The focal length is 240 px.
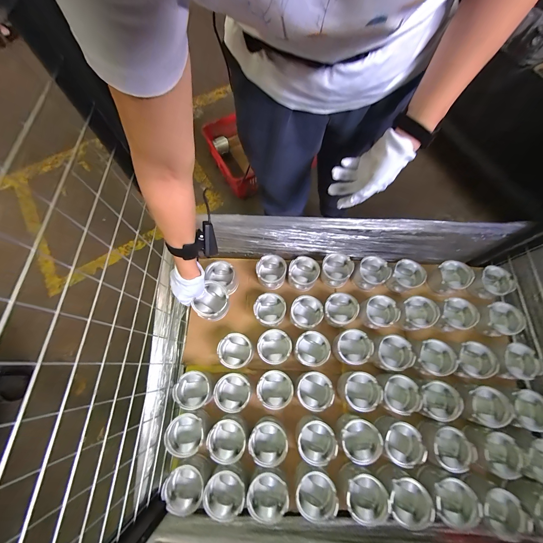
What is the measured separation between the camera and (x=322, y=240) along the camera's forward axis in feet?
2.436

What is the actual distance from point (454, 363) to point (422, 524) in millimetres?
355

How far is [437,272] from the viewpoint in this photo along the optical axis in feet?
2.461

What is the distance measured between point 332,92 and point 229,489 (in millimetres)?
849

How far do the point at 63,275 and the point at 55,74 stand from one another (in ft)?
3.743

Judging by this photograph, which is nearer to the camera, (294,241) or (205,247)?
(205,247)

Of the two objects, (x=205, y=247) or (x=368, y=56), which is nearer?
(x=368, y=56)

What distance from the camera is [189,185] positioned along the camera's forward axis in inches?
14.98

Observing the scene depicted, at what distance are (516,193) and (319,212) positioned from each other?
74.0 centimetres

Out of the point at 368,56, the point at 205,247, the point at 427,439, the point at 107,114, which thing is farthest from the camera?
the point at 427,439

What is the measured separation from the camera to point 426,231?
695mm

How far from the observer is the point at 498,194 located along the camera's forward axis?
0.980 m

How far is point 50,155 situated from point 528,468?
1076 millimetres

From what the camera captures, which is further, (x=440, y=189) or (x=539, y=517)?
(x=440, y=189)

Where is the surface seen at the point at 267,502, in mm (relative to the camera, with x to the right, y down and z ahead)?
(-8, 532, 560)

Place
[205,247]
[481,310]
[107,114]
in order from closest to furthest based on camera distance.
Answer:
[107,114] < [205,247] < [481,310]

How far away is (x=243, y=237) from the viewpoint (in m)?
0.746

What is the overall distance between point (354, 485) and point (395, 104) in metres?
0.822

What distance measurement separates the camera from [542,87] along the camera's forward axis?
899mm

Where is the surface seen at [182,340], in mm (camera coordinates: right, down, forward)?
(-271, 213, 745)

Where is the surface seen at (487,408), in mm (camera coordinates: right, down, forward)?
(571, 362, 641)

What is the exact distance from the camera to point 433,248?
793 mm

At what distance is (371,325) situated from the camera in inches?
27.37
